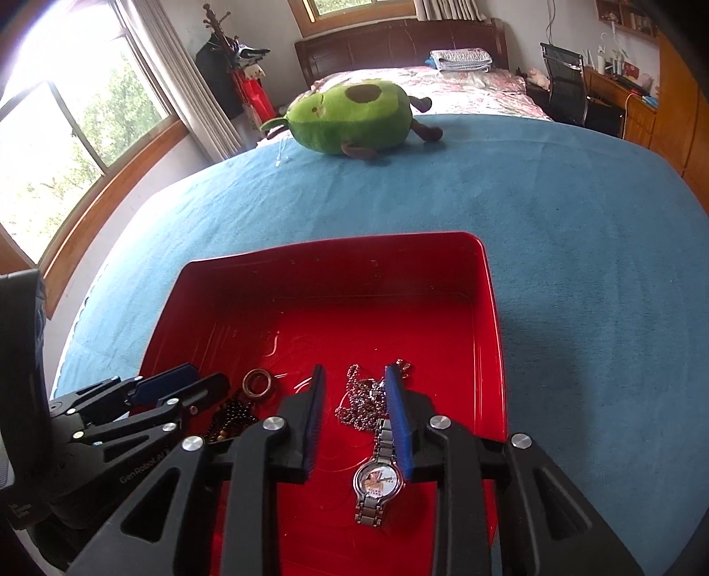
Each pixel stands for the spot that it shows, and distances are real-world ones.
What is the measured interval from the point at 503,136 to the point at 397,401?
41.8 centimetres

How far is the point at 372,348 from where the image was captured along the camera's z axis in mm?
205

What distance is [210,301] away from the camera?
0.249 metres

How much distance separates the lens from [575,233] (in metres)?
0.200

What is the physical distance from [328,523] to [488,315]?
0.170 meters

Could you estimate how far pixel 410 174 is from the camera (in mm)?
302

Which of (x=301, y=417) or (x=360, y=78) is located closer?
(x=301, y=417)

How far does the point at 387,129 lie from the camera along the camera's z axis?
30.8cm

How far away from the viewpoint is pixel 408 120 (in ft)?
1.019

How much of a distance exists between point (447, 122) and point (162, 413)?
1.654 ft

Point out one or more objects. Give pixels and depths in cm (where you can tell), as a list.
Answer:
- red tray (333,248): 18.3 cm
- silver wristwatch (379,481): 13.9 cm
- silver ball chain (359,399)
- brown ring (259,383)
- green avocado plush toy (350,120): 30.4 cm

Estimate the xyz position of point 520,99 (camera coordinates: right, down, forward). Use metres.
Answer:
(1.027, -1.261, 1.090)

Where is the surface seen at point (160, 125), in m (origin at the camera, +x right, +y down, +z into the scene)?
(-1.314, -1.204, 1.199)

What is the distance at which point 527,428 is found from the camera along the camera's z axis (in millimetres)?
140

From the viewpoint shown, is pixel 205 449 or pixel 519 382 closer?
pixel 205 449

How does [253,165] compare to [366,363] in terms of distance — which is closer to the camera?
[366,363]

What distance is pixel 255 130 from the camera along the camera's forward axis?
6.081 feet

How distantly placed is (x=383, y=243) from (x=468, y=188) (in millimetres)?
168
